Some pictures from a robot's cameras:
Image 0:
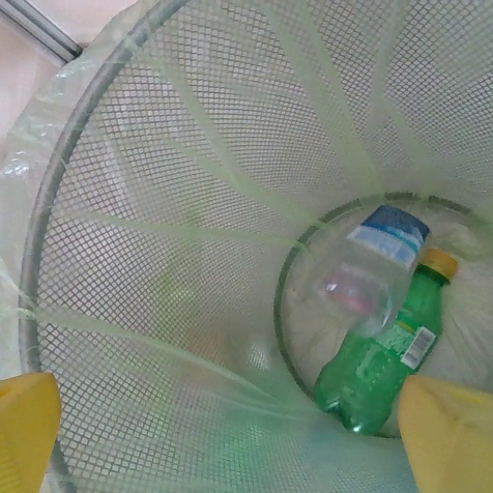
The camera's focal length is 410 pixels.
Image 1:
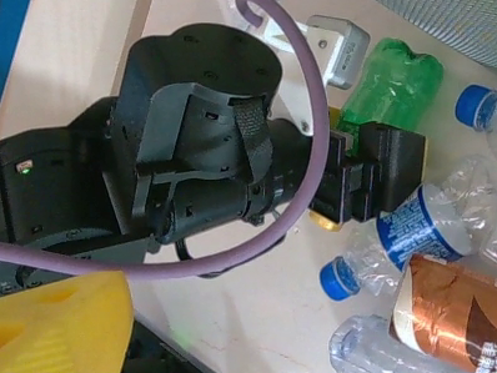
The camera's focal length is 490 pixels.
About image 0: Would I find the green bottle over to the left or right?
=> right
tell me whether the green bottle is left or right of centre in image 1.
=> right
